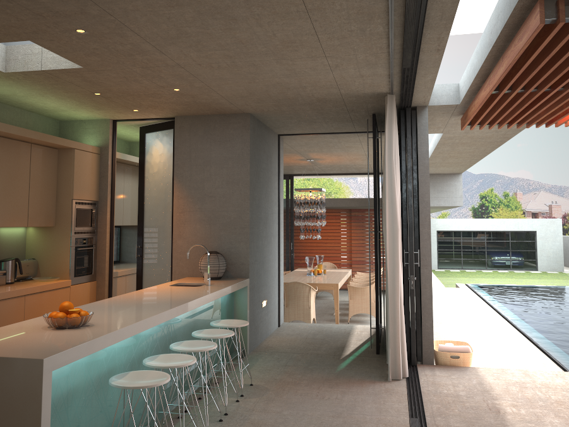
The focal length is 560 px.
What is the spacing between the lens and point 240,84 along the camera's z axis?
5.46 meters

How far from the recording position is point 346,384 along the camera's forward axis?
563cm

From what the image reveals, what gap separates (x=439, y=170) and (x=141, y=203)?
9333mm

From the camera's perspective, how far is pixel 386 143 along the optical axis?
5.83 m

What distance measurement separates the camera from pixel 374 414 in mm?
4772

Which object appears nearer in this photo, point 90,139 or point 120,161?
point 90,139

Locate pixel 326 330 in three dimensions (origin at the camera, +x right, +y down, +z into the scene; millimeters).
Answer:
(619, 1709, 8352)

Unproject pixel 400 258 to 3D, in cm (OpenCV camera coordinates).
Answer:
(125, 48, 611)

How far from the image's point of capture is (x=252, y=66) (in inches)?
189

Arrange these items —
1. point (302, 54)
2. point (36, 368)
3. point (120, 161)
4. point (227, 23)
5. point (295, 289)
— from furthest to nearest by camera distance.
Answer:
point (295, 289) → point (120, 161) → point (302, 54) → point (227, 23) → point (36, 368)

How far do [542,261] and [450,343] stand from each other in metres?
23.8

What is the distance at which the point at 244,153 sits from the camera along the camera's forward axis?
693 centimetres

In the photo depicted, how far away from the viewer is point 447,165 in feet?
44.2

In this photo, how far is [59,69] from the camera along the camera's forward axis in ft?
16.1

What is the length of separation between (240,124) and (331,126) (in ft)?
5.10

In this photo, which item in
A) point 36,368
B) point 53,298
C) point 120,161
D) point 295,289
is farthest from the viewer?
point 295,289

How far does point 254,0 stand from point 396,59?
171 centimetres

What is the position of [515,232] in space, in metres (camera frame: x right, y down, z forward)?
(12.44, 0.98, 30.45)

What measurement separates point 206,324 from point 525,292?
1216cm

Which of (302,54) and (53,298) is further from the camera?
(53,298)

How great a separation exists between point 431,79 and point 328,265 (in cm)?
940

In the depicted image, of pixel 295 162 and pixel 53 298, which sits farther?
pixel 295 162

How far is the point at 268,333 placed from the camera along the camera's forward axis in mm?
7917
